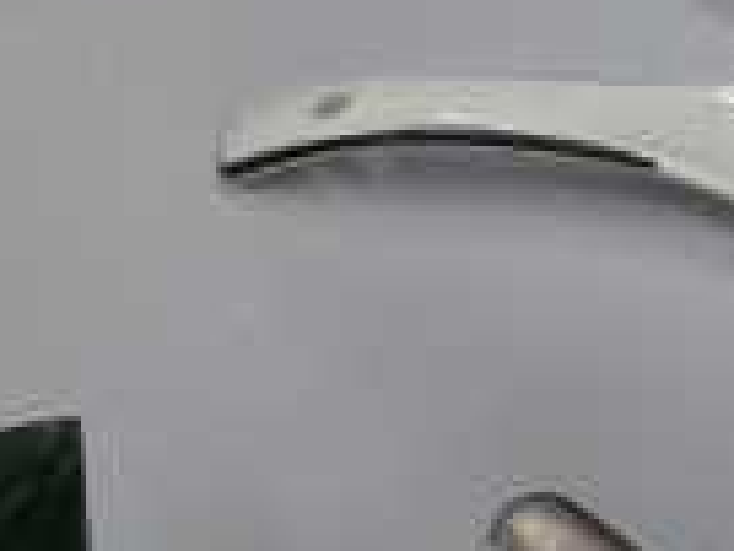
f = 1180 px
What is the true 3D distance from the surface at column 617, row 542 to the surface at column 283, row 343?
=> 55 mm.
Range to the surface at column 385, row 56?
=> 206 mm.
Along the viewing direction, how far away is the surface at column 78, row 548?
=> 86 mm.
